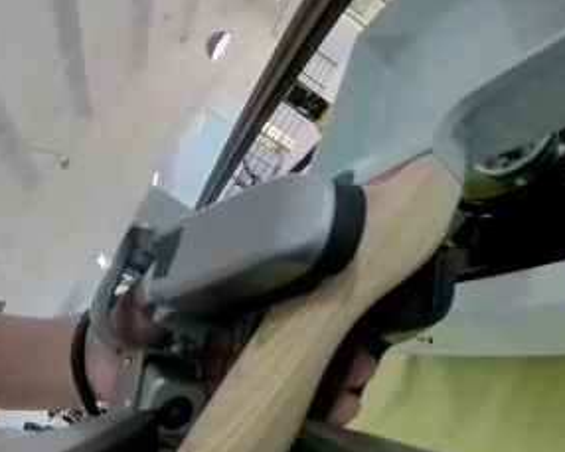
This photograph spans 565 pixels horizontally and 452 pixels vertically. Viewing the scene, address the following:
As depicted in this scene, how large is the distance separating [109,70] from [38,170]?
208.7cm

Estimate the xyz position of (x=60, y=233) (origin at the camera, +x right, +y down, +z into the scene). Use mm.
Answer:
(-3552, 29, 3981)

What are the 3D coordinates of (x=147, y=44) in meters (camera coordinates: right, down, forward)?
(-2.331, -3.480, 4.844)

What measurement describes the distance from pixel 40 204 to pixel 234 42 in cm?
550.4

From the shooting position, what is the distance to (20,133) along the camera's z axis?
2978mm

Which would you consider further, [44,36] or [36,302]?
[36,302]

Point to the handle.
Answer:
(259, 387)

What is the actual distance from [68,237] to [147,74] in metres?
3.324

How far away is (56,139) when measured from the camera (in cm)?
368.4

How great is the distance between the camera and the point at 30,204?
356.6 centimetres

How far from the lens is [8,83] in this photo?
2470 millimetres

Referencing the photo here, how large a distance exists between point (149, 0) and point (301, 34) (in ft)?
17.473

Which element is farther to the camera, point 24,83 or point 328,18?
point 24,83

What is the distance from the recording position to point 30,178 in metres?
3.514

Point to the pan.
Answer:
(471, 42)

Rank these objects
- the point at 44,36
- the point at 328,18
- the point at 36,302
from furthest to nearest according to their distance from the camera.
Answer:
1. the point at 36,302
2. the point at 44,36
3. the point at 328,18

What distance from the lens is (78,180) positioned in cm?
416.1

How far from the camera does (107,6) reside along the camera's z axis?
3.405 metres

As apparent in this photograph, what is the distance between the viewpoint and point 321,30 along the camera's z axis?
1.977ft
